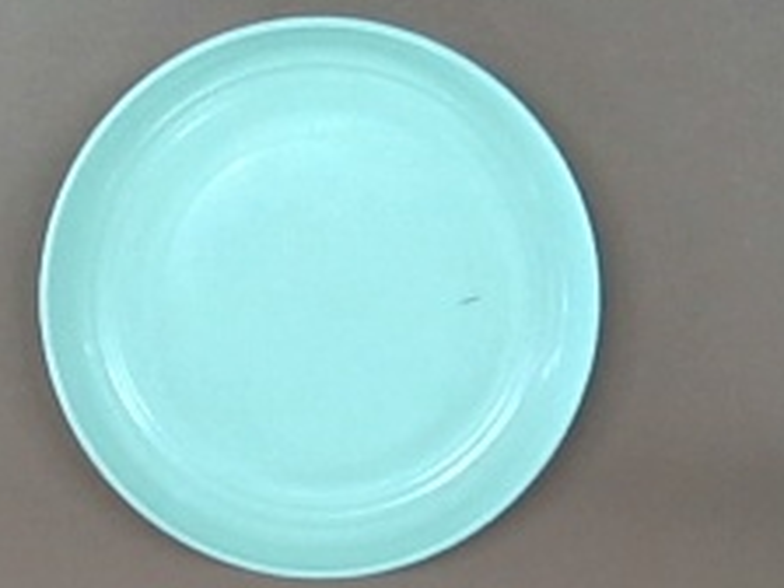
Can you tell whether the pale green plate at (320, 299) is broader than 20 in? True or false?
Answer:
False.
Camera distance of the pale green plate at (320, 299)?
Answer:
About 19.7 in.
